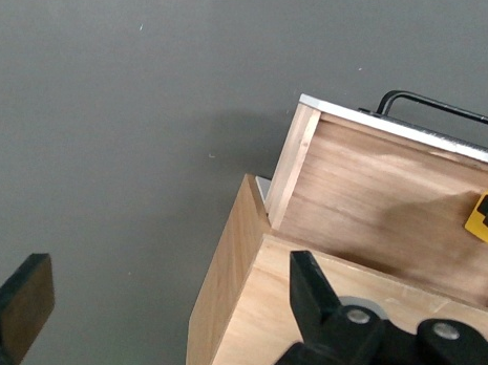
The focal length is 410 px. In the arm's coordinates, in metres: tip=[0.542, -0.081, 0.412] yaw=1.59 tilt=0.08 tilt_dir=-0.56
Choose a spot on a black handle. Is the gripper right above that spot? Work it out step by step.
Black handle: at (416, 97)
Where the gripper would land: (203, 123)
Gap right in the image ≈ 0.222 m
Gap up in the image ≈ 0.048 m
Image right, in the arm's axes = (cos(yaw), sin(yaw)) = (cos(1.59), sin(1.59)) = (-0.019, 1.000)
Image up, in the arm's axes = (-sin(yaw), cos(yaw)) = (-1.000, -0.019)
Move = gap right × image right + gap up × image up = 0.222 × (-0.019, 1.000) + 0.048 × (-1.000, -0.019) = (-0.052, 0.221) m
Goal = tip + move = (0.542, -0.081) + (-0.052, 0.221) = (0.490, 0.140) m
Length of the move = √((-0.052)² + 0.221²) = 0.227 m
Lined up (within 0.02 m)? 0.227 ≥ 0.02, so no
